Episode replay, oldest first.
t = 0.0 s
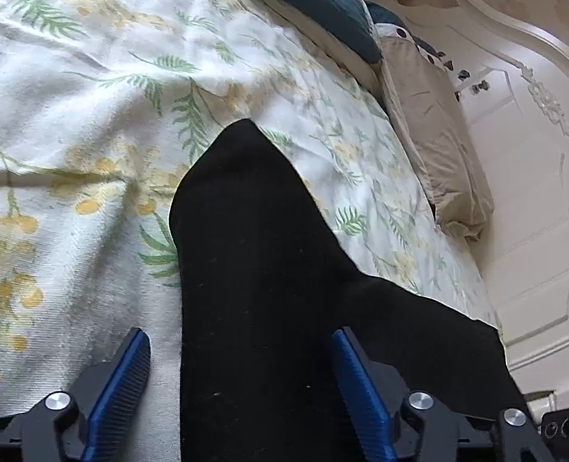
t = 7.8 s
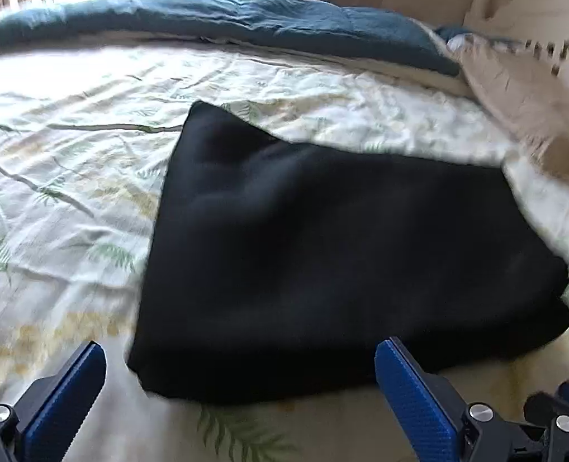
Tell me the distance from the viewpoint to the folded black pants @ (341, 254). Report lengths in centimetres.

19

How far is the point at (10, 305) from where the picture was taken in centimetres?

16

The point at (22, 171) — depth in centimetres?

26

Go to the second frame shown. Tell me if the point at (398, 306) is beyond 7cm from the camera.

yes

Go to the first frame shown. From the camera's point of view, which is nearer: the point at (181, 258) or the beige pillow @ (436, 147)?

point at (181, 258)

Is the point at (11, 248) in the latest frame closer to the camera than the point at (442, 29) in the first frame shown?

yes

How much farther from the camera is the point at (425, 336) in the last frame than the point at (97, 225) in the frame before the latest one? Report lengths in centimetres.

4

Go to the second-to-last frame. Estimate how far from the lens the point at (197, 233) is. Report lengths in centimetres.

14

